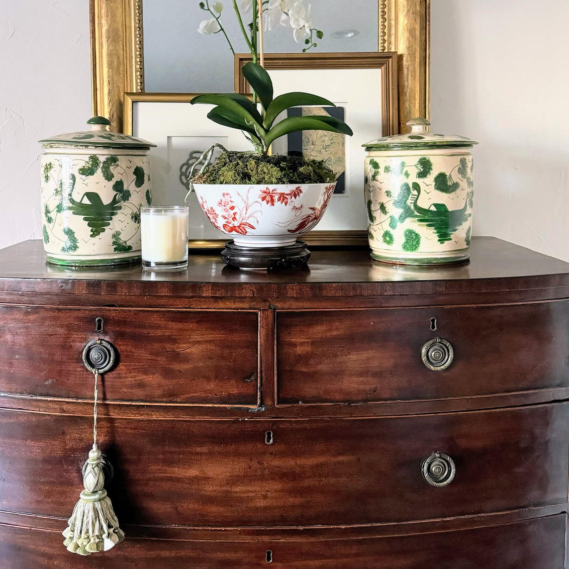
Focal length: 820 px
* **the tassel cord at pixel column 95, row 408 z-depth:** 4.1ft.
* **camera depth of the tassel key at pixel column 93, row 503:** 4.0ft.
* **real distance the tassel cord at pixel column 95, row 408 to the red floral pattern bowl at pixel column 264, row 211:** 1.3ft.
* **viewer distance to the jar lid at pixel column 97, row 137:** 4.5ft.
* **depth to the hand painted jar at pixel column 94, row 195:** 4.5ft.
* **the red floral pattern bowl at pixel column 264, row 211 depth from viewpoint:** 4.3ft.
* **range to the green and white lidded jar at pixel column 420, row 196:** 4.4ft.
* **pixel column 301, row 196 depth (from camera):** 4.3ft.
